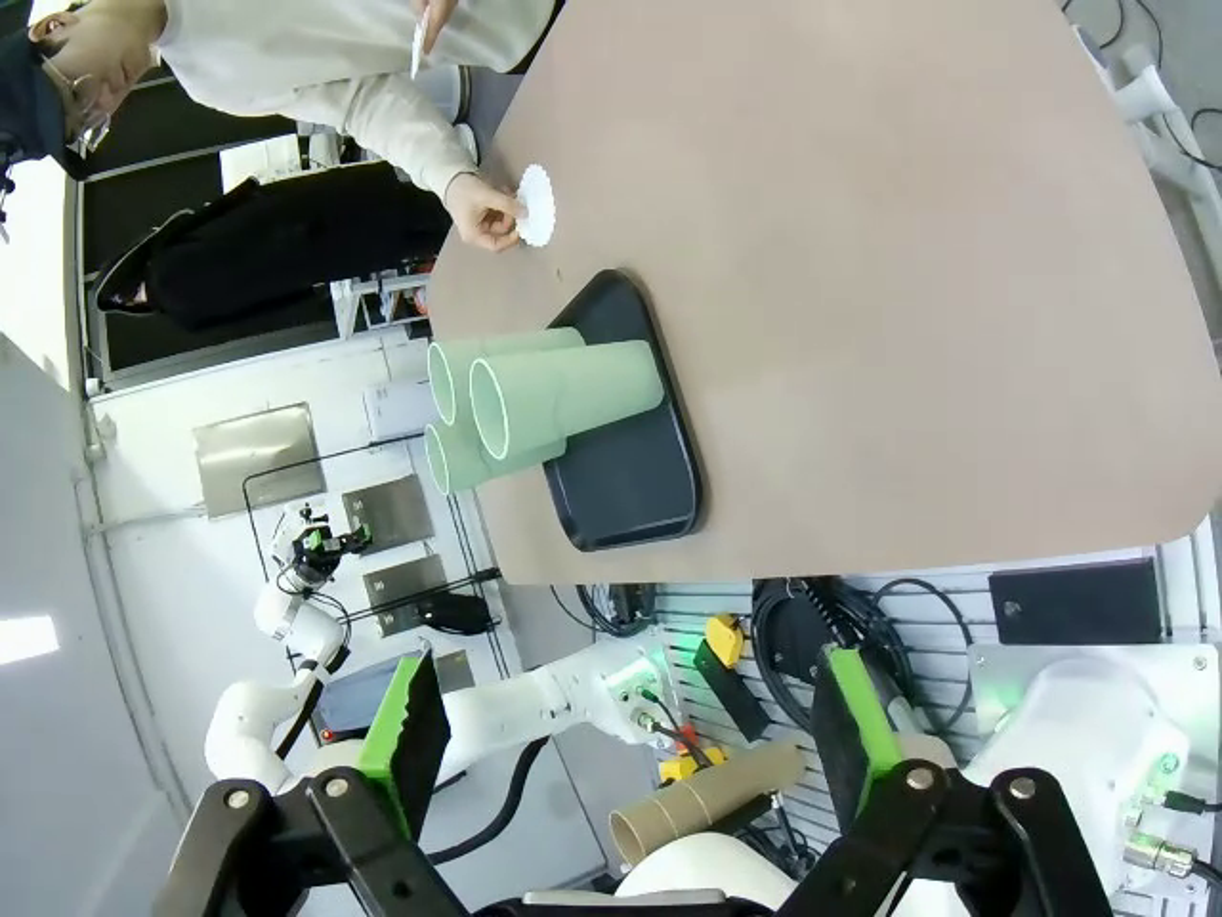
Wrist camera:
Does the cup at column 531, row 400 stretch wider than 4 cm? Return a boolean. True
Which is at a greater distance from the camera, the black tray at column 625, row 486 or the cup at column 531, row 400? The farther one is the black tray.
